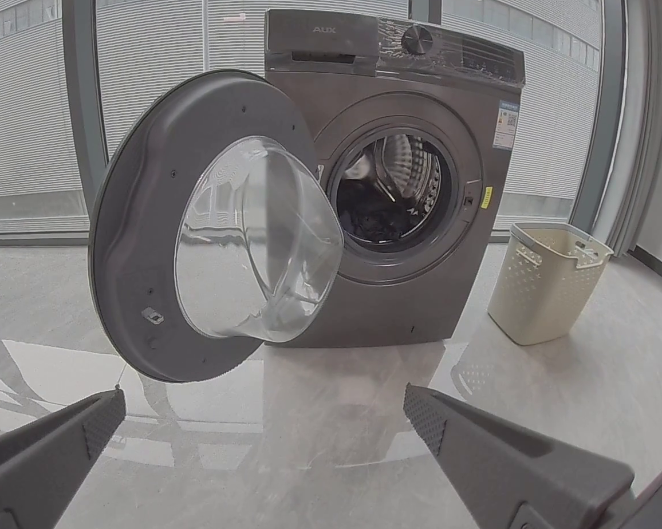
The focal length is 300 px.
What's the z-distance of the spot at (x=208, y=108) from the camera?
That's 26.1 centimetres.
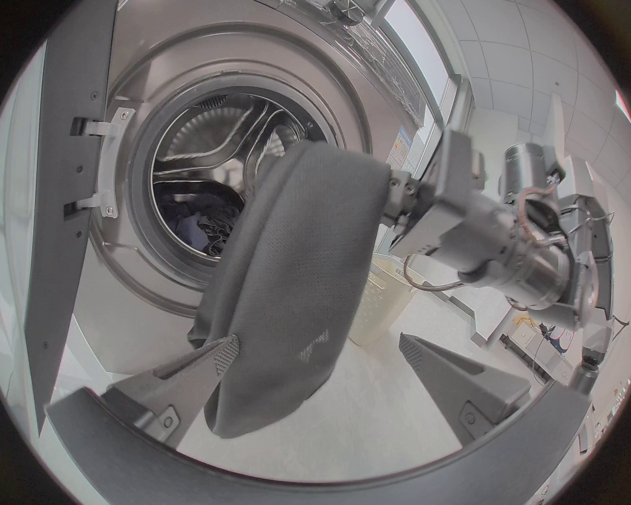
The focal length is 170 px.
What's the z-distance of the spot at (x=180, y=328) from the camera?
That's 24.9 centimetres.
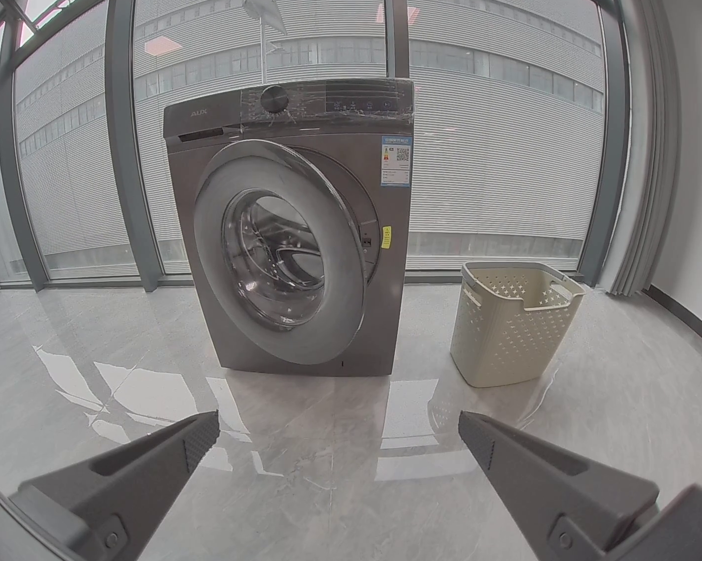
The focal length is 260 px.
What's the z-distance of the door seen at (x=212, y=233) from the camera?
That's 56.9 centimetres.
